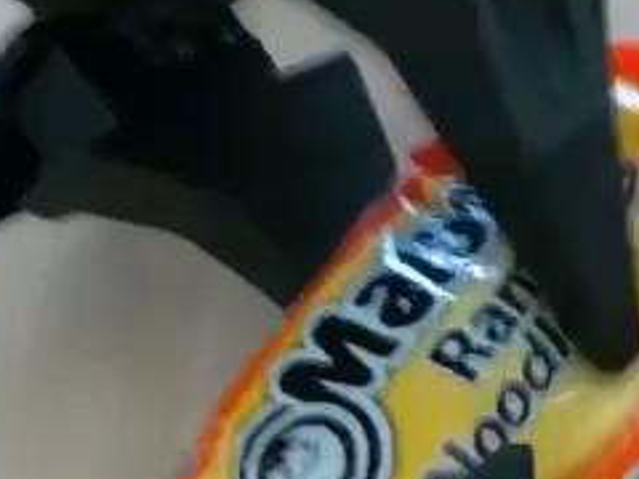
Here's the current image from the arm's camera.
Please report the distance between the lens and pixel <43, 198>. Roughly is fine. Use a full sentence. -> Pixel <43, 198> is at a depth of 17 centimeters.
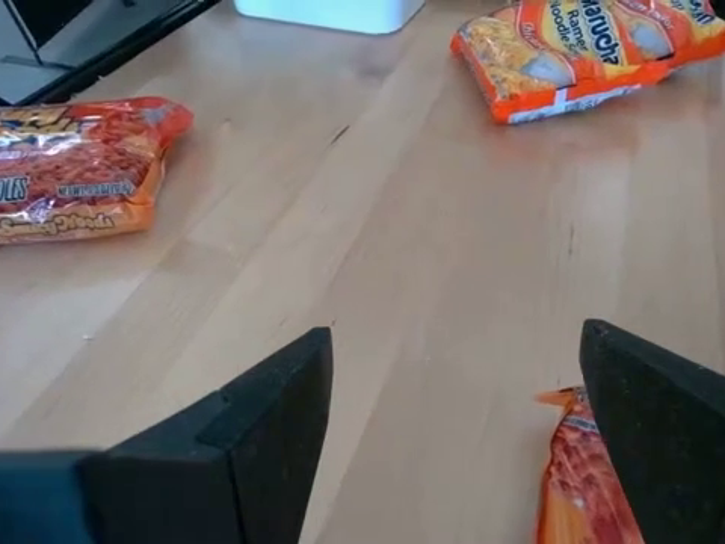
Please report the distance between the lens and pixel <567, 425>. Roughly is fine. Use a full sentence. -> Pixel <567, 425> is at a depth of 16 centimeters.
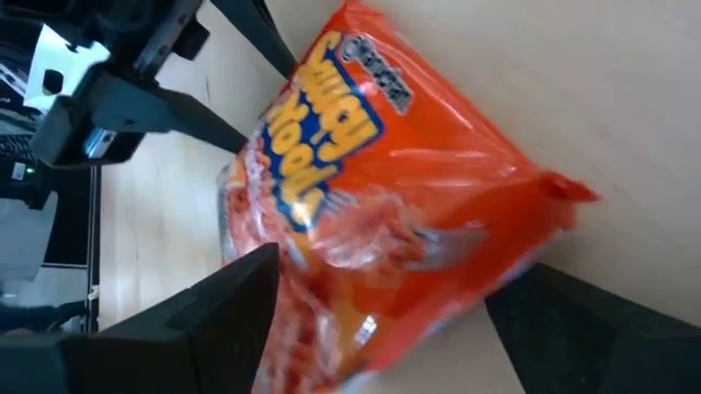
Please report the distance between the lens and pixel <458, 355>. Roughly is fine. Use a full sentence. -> Pixel <458, 355> is at a depth of 10 centimeters.
